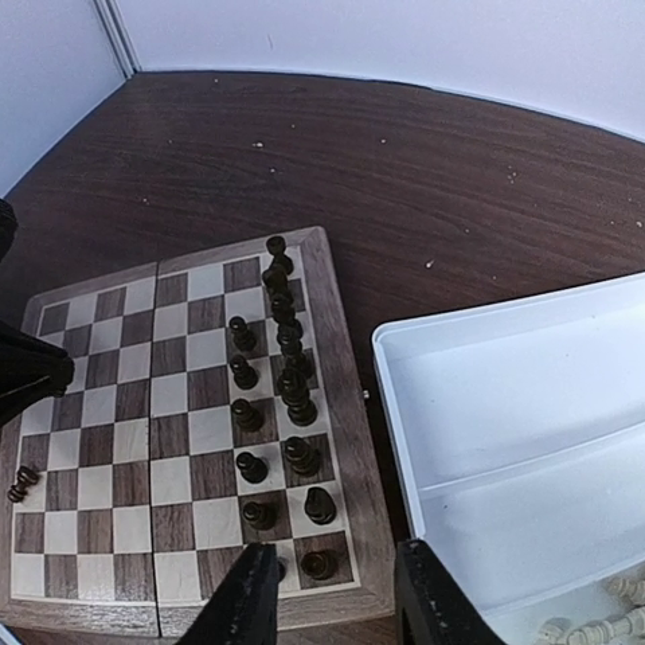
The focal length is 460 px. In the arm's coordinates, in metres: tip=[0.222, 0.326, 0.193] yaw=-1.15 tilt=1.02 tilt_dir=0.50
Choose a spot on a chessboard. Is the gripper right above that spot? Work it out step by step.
Chessboard: at (132, 524)
Where the gripper would land: (374, 581)
Offset right in the image ~ -0.149 m
Offset up in the image ~ 0.029 m
Image right, in the arm's axes = (cos(yaw), sin(yaw)) = (cos(-1.15), sin(-1.15)) = (0.408, -0.913)
Image up, in the arm's axes = (-sin(yaw), cos(yaw)) = (0.913, 0.408)
Move = offset right * image right + offset up * image up = -0.149 * (0.408, -0.913) + 0.029 * (0.913, 0.408) = (-0.034, 0.148) m
Goal = tip + move = (0.222, 0.326) + (-0.034, 0.148) = (0.188, 0.474) m
Length of the move = sqrt((-0.034)**2 + 0.148**2) = 0.152 m
Lined up (within 0.02 m)? 0.152 >= 0.02, so no
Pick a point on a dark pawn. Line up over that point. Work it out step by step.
Dark pawn: at (246, 376)
Where the gripper would land: (374, 581)
Offset right in the image ~ -0.076 m
Offset up in the image ~ 0.127 m
Image right, in the arm's axes = (cos(yaw), sin(yaw)) = (cos(-1.15), sin(-1.15)) = (0.408, -0.913)
Image up, in the arm's axes = (-sin(yaw), cos(yaw)) = (0.913, 0.408)
Move = offset right * image right + offset up * image up = -0.076 * (0.408, -0.913) + 0.127 * (0.913, 0.408) = (0.085, 0.121) m
Goal = tip + move = (0.222, 0.326) + (0.085, 0.121) = (0.307, 0.447) m
Length of the move = sqrt(0.085**2 + 0.121**2) = 0.148 m
Lined up before moving (within 0.02 m)? 0.148 >= 0.02, so no
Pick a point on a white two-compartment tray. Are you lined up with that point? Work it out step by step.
White two-compartment tray: at (571, 426)
Where the gripper would land: (374, 581)
Offset right in the image ~ 0.138 m
Offset up in the image ~ 0.087 m
Image right, in the arm's axes = (cos(yaw), sin(yaw)) = (cos(-1.15), sin(-1.15)) = (0.408, -0.913)
Image up, in the arm's axes = (-sin(yaw), cos(yaw)) = (0.913, 0.408)
Move = offset right * image right + offset up * image up = 0.138 * (0.408, -0.913) + 0.087 * (0.913, 0.408) = (0.136, -0.090) m
Goal = tip + move = (0.222, 0.326) + (0.136, -0.090) = (0.358, 0.236) m
Length of the move = sqrt(0.136**2 + (-0.090)**2) = 0.163 m
Lined up (within 0.02 m)? 0.163 >= 0.02, so no
